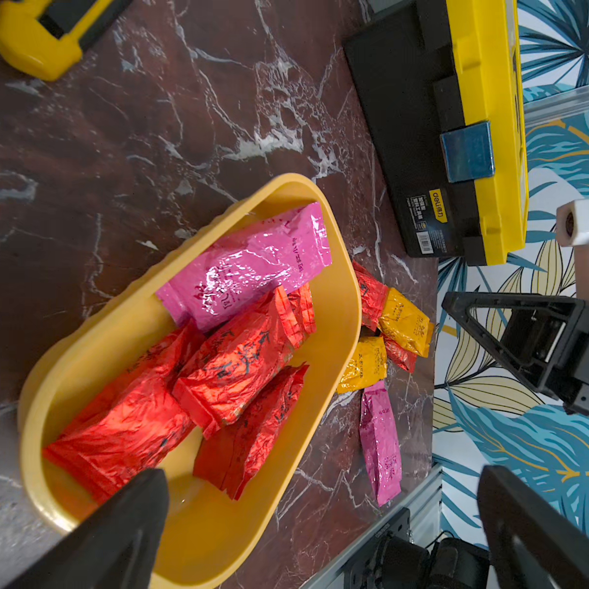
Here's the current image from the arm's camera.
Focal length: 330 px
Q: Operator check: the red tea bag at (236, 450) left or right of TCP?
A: Hmm, left.
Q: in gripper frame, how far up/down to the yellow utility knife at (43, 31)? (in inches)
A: Move the gripper 4.8 in up.
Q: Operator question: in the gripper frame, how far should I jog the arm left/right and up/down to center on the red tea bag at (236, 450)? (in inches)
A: It's 2.3 in left and 4.2 in down.
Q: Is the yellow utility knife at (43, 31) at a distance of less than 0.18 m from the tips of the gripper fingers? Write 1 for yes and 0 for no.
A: 0
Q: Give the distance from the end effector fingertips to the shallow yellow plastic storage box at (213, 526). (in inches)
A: 6.6 in from the fingertips.
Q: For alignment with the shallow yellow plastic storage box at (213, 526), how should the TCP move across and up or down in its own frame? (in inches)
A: You'd move 2.8 in left and 5.3 in down.
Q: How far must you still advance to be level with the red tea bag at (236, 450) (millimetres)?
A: It's 96 mm.
